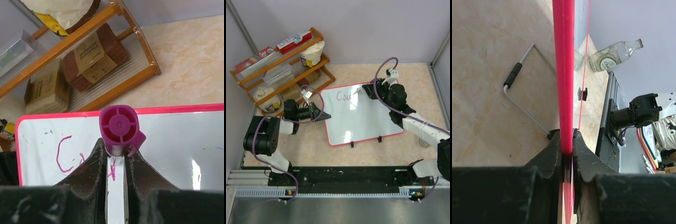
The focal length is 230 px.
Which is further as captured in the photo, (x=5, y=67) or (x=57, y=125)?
(x=5, y=67)

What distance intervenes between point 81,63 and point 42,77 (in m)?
0.130

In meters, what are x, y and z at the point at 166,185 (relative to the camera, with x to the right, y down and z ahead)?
(0.019, 0.026, 0.079)

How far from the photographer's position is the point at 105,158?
4.38 inches

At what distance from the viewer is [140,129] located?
0.205 m

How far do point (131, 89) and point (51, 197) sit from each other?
468 millimetres

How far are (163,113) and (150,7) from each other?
0.437 metres

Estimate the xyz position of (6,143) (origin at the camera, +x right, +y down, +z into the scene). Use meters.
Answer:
(-0.284, 0.086, 0.622)

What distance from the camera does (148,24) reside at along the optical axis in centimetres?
57.2

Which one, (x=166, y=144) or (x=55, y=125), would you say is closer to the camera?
(x=166, y=144)

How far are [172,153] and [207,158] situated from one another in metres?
0.029

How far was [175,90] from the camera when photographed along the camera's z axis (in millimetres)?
428

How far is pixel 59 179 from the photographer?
0.276m

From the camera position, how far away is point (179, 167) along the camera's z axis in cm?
18.7

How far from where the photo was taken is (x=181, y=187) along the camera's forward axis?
187 mm

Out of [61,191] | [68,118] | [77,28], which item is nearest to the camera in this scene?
[61,191]

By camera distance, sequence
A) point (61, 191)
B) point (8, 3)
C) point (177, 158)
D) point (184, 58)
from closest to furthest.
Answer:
point (61, 191), point (177, 158), point (184, 58), point (8, 3)

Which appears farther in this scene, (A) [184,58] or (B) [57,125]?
(A) [184,58]

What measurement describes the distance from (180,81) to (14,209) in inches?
16.97

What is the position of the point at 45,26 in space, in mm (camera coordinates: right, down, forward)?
(-154, -197, 528)

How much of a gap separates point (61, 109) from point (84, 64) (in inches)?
4.84

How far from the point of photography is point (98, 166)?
99mm

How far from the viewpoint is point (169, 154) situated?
0.191 metres
